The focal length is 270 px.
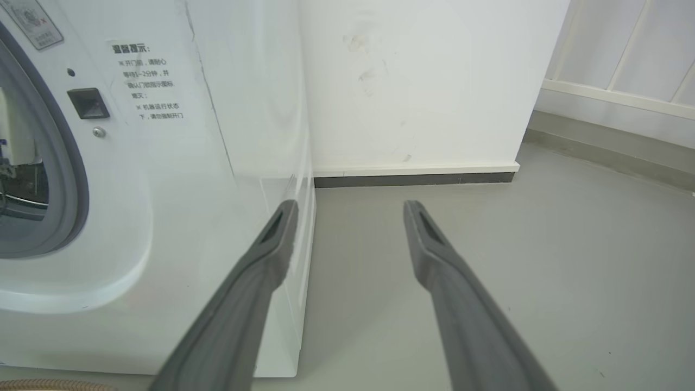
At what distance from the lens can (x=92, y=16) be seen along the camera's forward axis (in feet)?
0.47

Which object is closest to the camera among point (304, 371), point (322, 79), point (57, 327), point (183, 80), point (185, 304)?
point (183, 80)

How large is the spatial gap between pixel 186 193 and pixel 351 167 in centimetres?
70.3

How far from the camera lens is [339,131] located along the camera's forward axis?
829 mm

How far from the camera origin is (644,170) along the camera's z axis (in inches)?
37.88

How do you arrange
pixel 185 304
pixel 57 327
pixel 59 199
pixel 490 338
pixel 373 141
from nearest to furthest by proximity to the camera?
pixel 490 338, pixel 59 199, pixel 185 304, pixel 57 327, pixel 373 141

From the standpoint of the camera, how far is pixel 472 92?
0.76 metres

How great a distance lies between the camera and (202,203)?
0.734ft

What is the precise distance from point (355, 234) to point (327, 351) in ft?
1.05

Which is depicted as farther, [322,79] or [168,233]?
[322,79]

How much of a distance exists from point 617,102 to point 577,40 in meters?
0.32

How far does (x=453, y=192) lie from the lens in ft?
2.97

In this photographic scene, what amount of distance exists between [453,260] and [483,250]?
0.71 metres

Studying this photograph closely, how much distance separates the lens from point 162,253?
25.8cm

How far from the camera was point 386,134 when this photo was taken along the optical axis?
0.83m

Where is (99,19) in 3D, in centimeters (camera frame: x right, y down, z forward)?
(-14.1, -9.9, 14.5)

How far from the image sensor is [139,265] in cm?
27.7

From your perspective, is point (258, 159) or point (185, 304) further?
point (185, 304)

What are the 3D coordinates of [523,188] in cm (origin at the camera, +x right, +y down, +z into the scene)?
(61.0, -1.5, 91.3)

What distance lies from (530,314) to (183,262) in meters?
0.65

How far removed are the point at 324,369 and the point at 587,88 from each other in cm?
151.1

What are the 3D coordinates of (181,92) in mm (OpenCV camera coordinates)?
(-106, -65, 171)

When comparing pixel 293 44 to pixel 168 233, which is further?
pixel 293 44
